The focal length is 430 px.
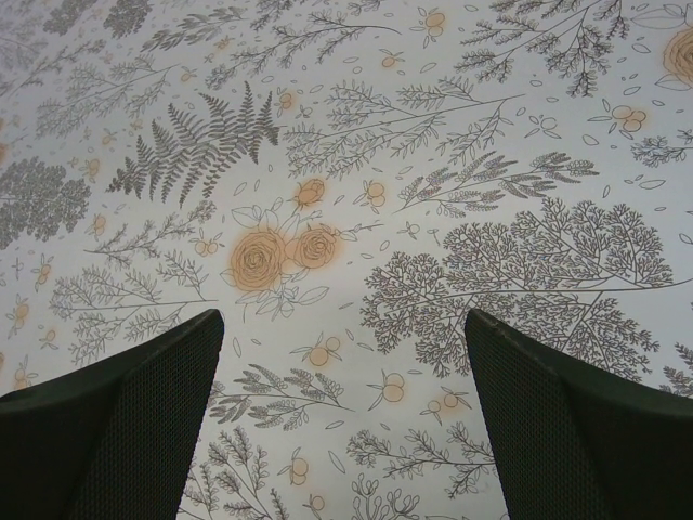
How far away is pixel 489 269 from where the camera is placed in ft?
0.749

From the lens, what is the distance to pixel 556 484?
0.085 m

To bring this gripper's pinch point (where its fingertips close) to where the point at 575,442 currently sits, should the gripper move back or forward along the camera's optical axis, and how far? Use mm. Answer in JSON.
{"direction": "back", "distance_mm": 72}

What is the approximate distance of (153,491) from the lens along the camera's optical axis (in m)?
0.097

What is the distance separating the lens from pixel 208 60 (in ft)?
1.153

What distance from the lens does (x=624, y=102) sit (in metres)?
0.231

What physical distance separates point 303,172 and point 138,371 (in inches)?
8.42

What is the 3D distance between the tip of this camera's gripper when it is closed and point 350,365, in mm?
96

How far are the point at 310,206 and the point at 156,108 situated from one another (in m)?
0.182

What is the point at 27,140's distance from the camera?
40.2 cm

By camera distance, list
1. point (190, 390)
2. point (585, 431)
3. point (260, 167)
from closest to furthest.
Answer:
1. point (585, 431)
2. point (190, 390)
3. point (260, 167)

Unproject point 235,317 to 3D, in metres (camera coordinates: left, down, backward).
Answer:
(0.071, 0.034, -0.271)

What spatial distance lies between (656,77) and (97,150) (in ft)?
1.334

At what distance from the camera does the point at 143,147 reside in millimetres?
346

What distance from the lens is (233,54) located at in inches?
13.54

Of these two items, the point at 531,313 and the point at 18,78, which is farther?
the point at 18,78

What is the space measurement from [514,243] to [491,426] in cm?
12.9

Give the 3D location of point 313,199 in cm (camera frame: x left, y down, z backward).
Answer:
(2.2, -4.2, -27.8)

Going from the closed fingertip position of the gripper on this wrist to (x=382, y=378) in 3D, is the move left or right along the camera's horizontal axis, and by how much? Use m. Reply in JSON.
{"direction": "right", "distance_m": 0.021}

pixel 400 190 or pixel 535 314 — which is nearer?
pixel 535 314

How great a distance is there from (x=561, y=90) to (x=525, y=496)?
22.8cm

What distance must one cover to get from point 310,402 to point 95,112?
1.083ft

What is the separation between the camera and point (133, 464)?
0.290ft

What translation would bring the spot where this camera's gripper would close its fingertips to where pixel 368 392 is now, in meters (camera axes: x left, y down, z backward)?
(-0.013, 0.050, -0.081)

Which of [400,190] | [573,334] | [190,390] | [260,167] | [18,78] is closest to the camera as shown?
[190,390]

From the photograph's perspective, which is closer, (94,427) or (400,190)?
(94,427)

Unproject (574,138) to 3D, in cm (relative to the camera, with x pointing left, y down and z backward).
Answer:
(-12.6, -7.0, -23.4)
